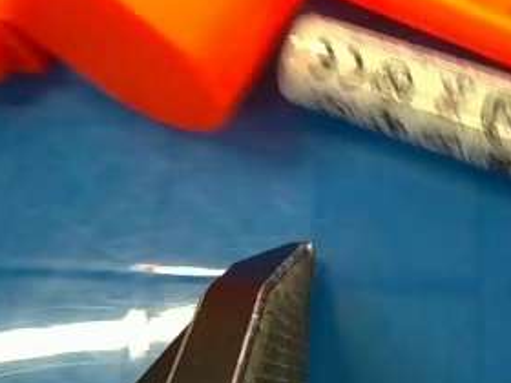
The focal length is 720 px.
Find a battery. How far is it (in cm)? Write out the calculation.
Pixel: (455, 108)
Edges: (425, 148), (455, 57)
Span in pixels = √((455 − 425)² + (148 − 57)²) = 96 px
True span ≈ 1.5 cm
Depth = focal length × true span ÷ span in pixels = 720 × 1.5 ÷ 96 = 11.2 cm
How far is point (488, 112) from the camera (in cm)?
10.6
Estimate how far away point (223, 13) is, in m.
0.10
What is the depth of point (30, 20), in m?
0.11
